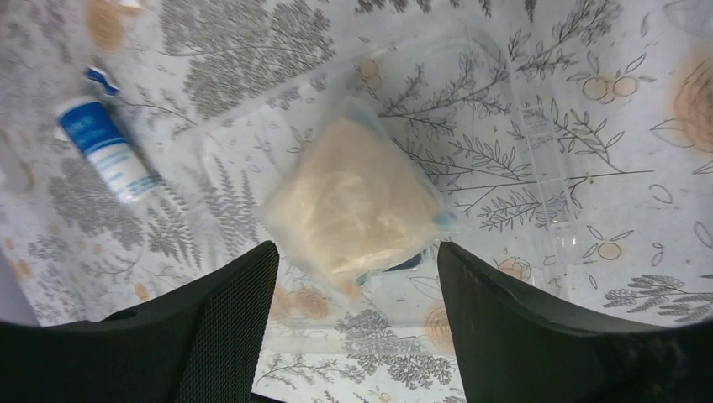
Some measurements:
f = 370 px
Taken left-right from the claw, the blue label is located 19.7 cm left.
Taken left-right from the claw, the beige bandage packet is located 0.3 cm left.
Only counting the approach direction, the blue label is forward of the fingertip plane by 13.1 cm.
